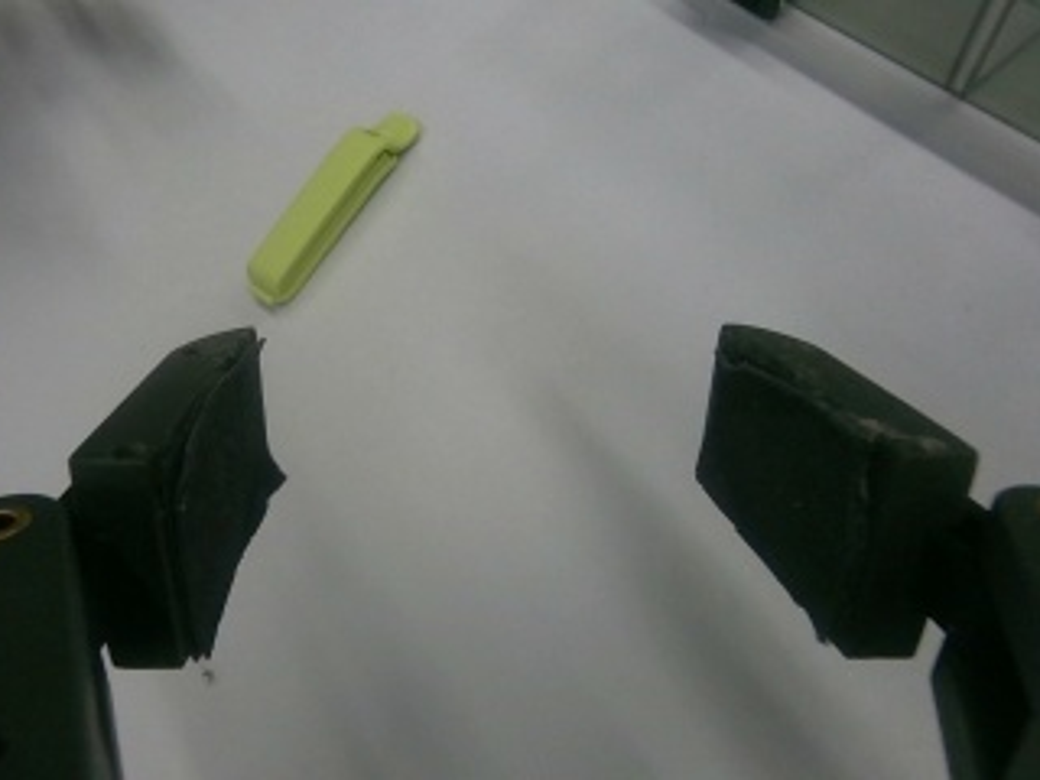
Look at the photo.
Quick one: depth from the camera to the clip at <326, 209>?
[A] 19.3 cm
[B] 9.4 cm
[A]
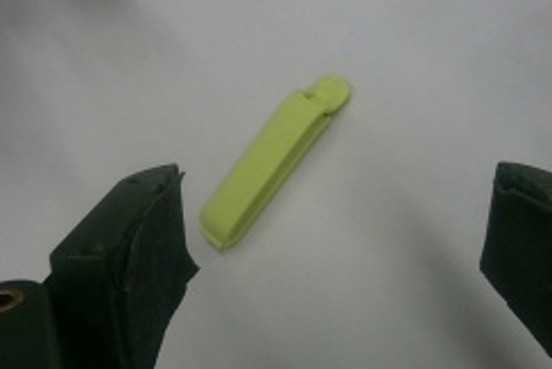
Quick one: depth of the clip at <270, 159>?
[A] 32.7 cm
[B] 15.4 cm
[B]
